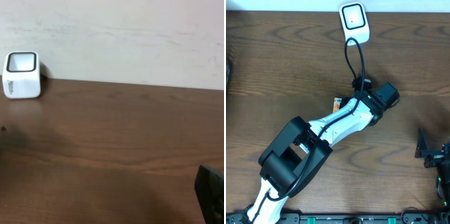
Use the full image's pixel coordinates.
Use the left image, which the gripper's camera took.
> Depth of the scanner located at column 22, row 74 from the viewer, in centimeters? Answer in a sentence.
The z-distance from the camera to the scanner located at column 22, row 74 is 47.8 centimeters.
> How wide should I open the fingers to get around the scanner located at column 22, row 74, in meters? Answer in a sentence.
The true width of the scanner located at column 22, row 74 is 0.088 meters.
